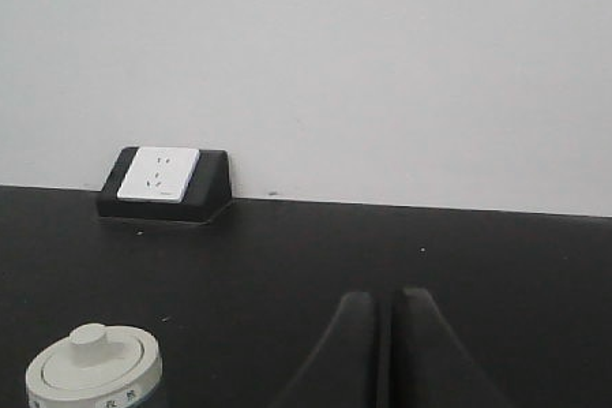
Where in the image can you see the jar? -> [96, 407]
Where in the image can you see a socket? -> [164, 182]
